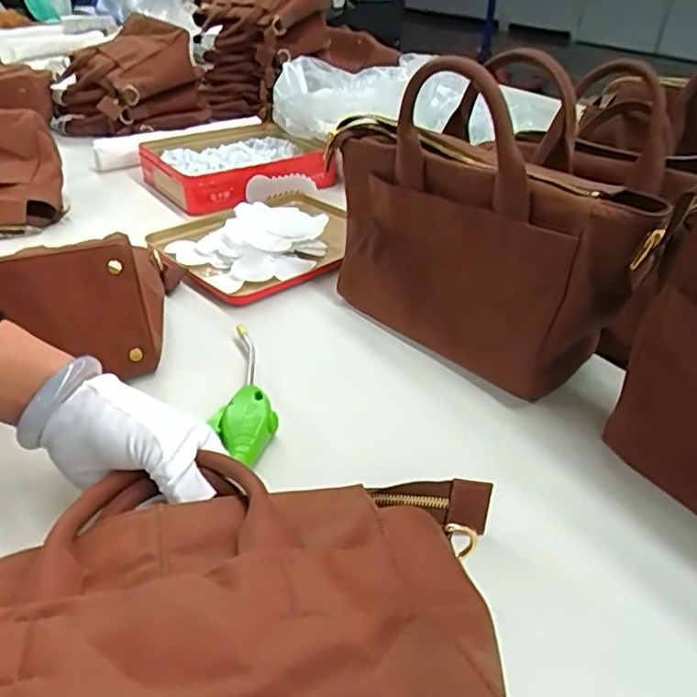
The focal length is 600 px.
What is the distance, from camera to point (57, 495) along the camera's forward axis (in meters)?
0.404

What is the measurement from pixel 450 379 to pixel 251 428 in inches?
7.23

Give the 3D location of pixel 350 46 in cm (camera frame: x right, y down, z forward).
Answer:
(0.6, -80.4, 158.5)

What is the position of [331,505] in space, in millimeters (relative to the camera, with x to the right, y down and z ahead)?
(-10, 89, 337)

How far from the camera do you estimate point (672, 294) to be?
0.368m

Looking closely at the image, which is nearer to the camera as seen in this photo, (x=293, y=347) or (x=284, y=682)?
(x=284, y=682)

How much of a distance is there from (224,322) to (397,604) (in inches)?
15.02

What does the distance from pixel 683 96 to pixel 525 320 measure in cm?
31.5

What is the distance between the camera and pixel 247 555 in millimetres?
280

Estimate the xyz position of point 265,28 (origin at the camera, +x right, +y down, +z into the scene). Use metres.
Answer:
(-0.156, -0.600, 1.120)

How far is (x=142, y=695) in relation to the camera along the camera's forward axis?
22.2 cm

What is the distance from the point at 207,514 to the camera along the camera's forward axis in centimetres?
32.4

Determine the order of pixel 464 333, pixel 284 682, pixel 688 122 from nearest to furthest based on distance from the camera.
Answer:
pixel 284 682 < pixel 464 333 < pixel 688 122

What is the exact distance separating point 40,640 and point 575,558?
30.1 centimetres

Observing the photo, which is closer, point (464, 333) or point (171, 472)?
point (171, 472)

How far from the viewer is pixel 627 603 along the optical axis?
0.353 meters

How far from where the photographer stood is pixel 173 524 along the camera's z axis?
31.8 cm

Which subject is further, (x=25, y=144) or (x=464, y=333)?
(x=25, y=144)

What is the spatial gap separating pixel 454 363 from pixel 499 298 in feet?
0.249

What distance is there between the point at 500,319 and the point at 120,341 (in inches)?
12.35

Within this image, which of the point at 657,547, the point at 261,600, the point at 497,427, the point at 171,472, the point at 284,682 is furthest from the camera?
the point at 497,427

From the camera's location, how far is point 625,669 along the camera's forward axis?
1.085 feet

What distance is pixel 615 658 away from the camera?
1.095ft
